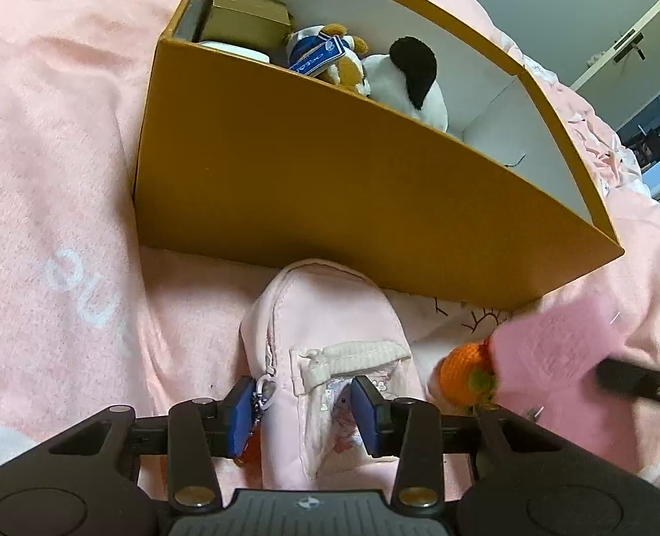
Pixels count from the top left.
What's the depth of pixel (271,41) in this frame? Use millimetres.
241
Depth estimate for pixel (104,156), please. Use millimetres.
133
how far past pixel (354,133) is pixel (221,35), depth-wise
Use millimetres.
104
If you stretched a string from pixel (271,41) straight to pixel (135,96), how long would it be? Use millimetres.
113
What's the camera's distance to pixel (136,40)? Use millimetres.
201
Depth estimate for pixel (126,138), please. Use millimetres.
164
